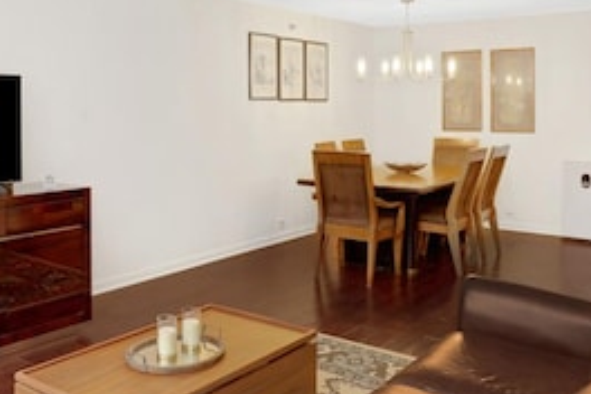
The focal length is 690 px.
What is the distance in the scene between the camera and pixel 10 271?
11.9 feet

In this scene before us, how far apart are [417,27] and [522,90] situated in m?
1.34

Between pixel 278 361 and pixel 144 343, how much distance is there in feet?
1.73

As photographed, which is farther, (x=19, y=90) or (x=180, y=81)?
(x=180, y=81)

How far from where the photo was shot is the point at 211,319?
3.18 meters

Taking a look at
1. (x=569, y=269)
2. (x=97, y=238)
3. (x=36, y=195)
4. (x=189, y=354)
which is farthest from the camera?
(x=569, y=269)

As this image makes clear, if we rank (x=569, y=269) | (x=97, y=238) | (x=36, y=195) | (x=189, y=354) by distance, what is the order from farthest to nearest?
(x=569, y=269) → (x=97, y=238) → (x=36, y=195) → (x=189, y=354)

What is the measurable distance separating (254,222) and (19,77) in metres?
3.14

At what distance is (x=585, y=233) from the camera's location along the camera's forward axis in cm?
758

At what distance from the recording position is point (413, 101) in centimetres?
852

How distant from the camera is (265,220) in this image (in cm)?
677

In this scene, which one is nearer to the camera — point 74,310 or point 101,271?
point 74,310

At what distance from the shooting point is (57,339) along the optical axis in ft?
12.7

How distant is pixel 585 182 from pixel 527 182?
596 millimetres

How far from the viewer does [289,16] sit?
22.8 ft

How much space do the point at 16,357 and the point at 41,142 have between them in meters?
1.45

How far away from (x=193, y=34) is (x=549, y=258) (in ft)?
11.9

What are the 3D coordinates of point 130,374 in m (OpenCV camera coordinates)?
(-0.60, 0.64, 2.50)

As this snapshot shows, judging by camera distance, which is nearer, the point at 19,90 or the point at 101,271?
the point at 19,90

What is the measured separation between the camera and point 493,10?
23.7 ft

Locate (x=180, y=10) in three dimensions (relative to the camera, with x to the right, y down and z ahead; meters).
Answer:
(-0.94, -1.53, 5.47)

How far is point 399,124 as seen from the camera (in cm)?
860

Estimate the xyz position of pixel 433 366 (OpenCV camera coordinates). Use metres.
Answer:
(0.46, 0.59, 2.71)
